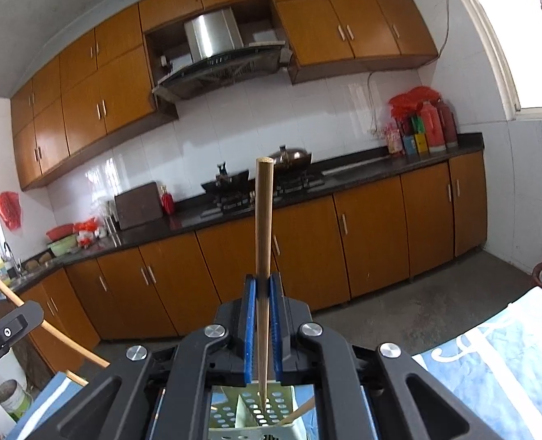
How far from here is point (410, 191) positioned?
132.0cm

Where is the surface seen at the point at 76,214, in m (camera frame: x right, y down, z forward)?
(-1.891, -0.053, 1.946)

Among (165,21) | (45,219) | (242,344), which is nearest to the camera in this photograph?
(242,344)

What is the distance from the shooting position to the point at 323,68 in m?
1.45

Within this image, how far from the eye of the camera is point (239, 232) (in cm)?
136.5

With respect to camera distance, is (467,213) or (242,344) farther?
(467,213)

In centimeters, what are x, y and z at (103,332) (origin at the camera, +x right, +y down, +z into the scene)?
(-133.7, 90.9, 156.0)

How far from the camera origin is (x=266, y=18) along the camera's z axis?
155.8 centimetres

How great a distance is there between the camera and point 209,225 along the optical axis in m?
1.35

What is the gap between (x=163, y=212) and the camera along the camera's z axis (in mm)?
1874

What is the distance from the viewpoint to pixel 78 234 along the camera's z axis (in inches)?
70.91

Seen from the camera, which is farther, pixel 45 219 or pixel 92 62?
pixel 45 219

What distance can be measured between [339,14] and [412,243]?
1.60 metres

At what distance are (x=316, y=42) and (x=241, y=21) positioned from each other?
717 mm

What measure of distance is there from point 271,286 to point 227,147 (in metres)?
1.84

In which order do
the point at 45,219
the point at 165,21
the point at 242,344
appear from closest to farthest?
1. the point at 242,344
2. the point at 165,21
3. the point at 45,219

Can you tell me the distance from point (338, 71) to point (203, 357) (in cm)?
193.7

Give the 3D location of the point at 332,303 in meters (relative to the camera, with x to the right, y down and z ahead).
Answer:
(0.389, 0.524, 1.495)

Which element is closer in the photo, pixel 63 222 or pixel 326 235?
pixel 326 235

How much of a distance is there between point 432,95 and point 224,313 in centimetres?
211.1

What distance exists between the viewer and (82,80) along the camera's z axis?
1296 millimetres

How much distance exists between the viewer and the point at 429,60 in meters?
1.42

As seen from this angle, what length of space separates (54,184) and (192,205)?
5.345ft
